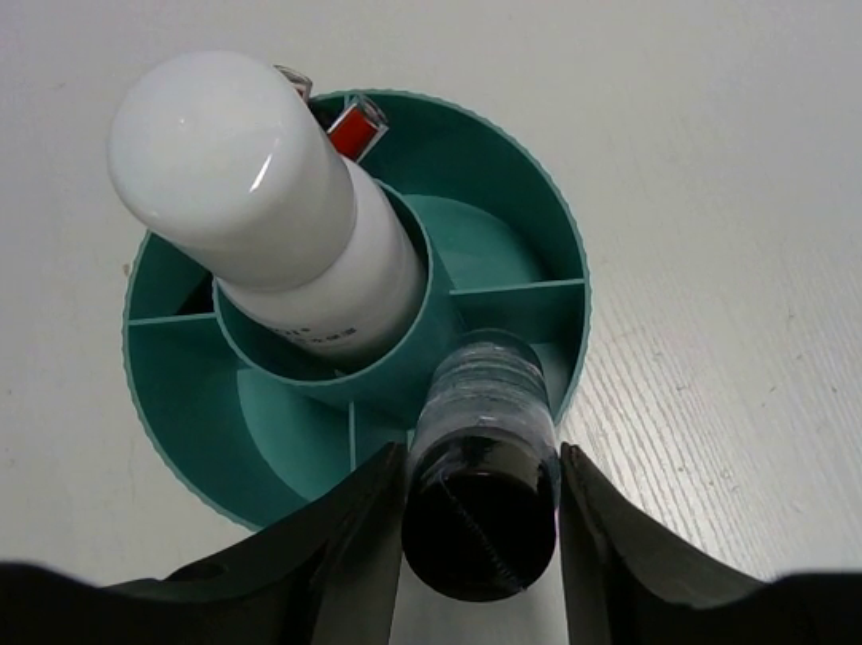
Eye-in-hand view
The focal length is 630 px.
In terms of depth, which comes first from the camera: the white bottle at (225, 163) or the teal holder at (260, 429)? the white bottle
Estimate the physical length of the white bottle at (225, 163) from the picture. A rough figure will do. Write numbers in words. three inches
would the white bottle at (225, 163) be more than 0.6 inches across yes
